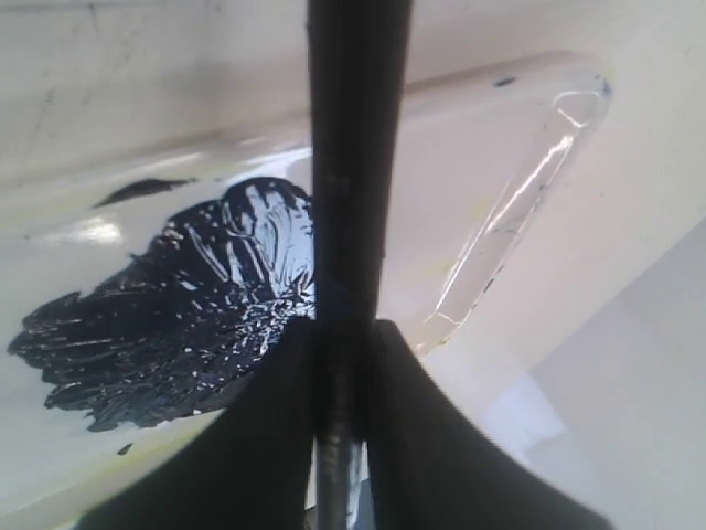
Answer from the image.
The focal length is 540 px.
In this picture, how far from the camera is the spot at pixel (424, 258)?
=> I'd say 20.8 cm.
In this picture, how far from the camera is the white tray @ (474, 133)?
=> I'd say 16.5 cm.
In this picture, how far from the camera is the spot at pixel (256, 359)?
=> I'd say 19.1 cm.
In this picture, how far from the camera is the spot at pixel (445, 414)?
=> I'd say 8.0 cm.
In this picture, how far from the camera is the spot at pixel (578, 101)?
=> I'd say 18.3 cm.
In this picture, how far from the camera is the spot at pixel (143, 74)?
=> I'd say 9.8 cm.
